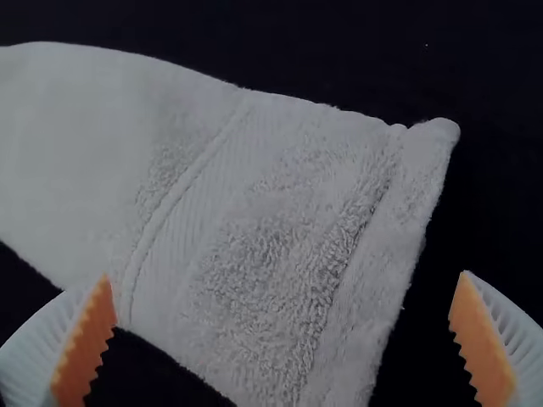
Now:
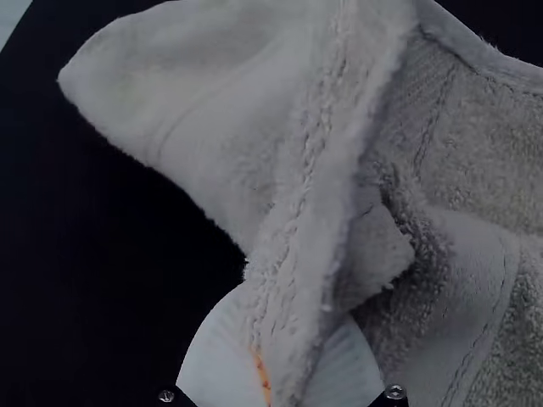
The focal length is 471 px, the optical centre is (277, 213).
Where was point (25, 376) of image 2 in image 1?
out of view
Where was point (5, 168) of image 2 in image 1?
out of view
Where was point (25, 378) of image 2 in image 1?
out of view
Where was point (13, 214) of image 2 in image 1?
out of view
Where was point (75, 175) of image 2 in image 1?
out of view
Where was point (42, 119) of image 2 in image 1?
out of view
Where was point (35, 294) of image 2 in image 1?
out of view
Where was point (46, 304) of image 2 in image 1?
out of view
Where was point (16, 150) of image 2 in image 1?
out of view
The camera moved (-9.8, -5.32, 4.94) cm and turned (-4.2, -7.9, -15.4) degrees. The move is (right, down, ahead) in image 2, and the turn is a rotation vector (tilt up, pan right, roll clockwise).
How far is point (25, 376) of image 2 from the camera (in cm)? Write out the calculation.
Match in image 1: out of view, so can't triangulate
Estimated depth ≈ 25.7 cm
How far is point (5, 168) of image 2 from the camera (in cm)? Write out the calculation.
Match in image 1: out of view, so can't triangulate
Estimated depth ≈ 33.6 cm
